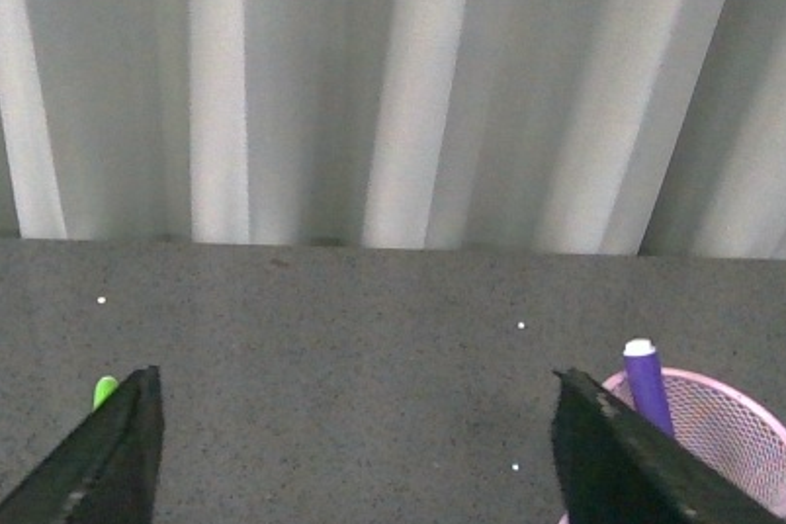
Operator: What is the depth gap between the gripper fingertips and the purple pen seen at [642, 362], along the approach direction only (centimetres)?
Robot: ~21.6 cm
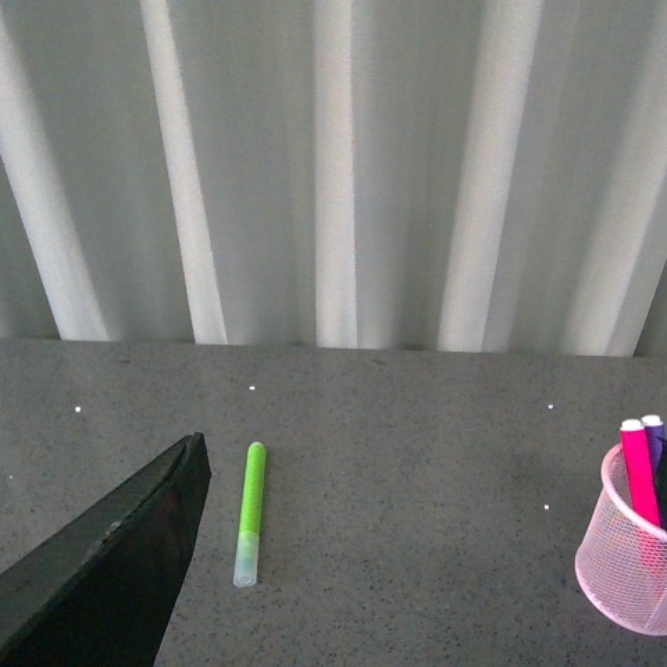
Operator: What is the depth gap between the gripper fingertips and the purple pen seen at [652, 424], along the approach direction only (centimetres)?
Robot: ~19.9 cm
